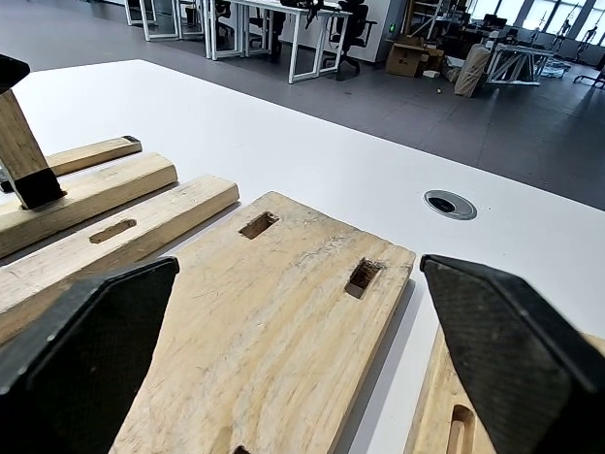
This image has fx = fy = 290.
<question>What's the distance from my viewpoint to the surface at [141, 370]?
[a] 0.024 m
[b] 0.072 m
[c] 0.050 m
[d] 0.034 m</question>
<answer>b</answer>
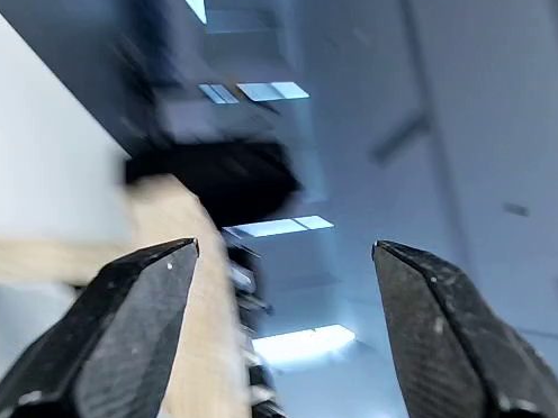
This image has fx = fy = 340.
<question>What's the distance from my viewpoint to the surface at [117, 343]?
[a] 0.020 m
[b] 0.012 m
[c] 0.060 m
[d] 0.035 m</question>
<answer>c</answer>
